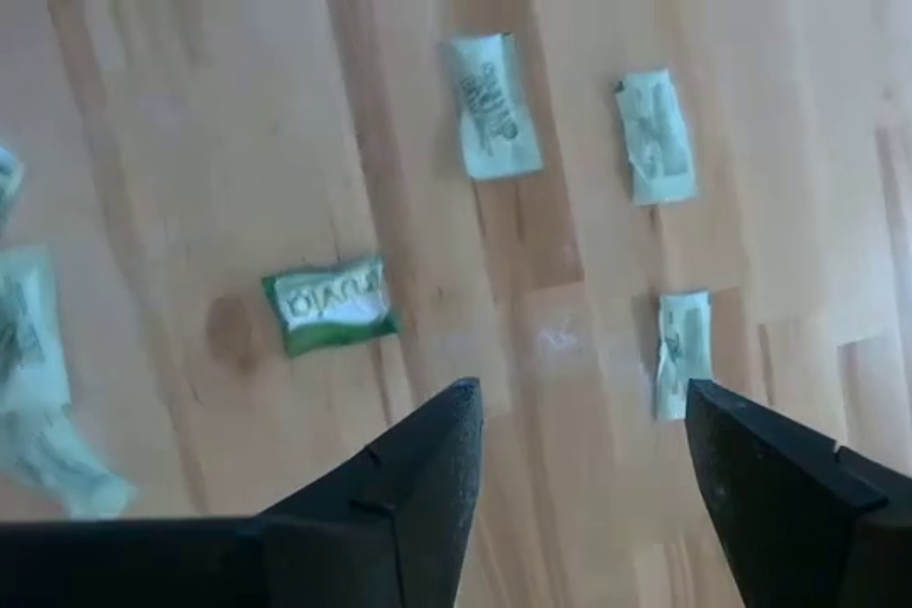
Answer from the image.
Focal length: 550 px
Horizontal direction for moving the pale green-and-white packet located at (656, 127) to the green packet located at (330, 303)? (left/right)
[A] right
[B] left
[B] left
If the gripper fingers can only open to 1.8 cm, is the green packet located at (330, 303) too wide to fit between them?
[A] No
[B] Yes
[B] Yes
Starting from the pale green-and-white packet located at (656, 127), which way in the image do you go to reach the green packet located at (330, 303): up or down?
[A] down
[B] up
[A] down
